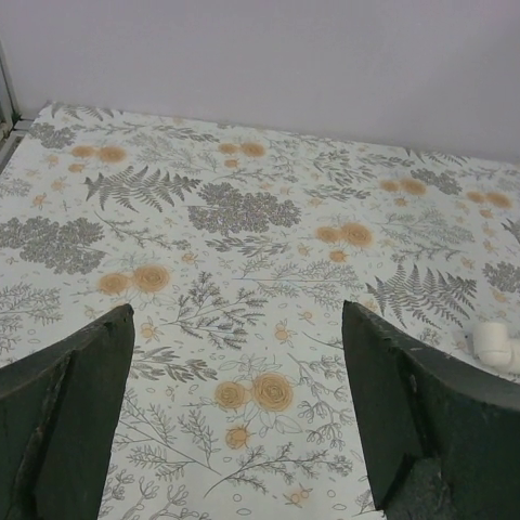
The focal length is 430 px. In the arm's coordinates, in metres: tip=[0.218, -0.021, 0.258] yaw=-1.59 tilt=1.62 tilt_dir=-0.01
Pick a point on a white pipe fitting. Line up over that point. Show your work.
White pipe fitting: pixel (503, 352)
Where the gripper would land: (193, 504)
Offset right in the picture: about 0.308 m
Offset up in the picture: about 0.143 m
Picture right, in the arm's axes = (cos(yaw), sin(yaw)) = (cos(-1.59), sin(-1.59)) = (-0.019, -1.000)
Picture up, in the arm's axes = (-sin(yaw), cos(yaw)) = (1.000, -0.019)
Move = offset right * picture right + offset up * picture up = 0.308 * (-0.019, -1.000) + 0.143 * (1.000, -0.019) = (0.137, -0.311) m
Target = tip + move = (0.218, -0.021) + (0.137, -0.311) = (0.355, -0.332) m
Length of the move = sqrt(0.137^2 + (-0.311)^2) = 0.340 m
Lined up to begin with (within 0.02 m)? 0.340 >= 0.02, so no
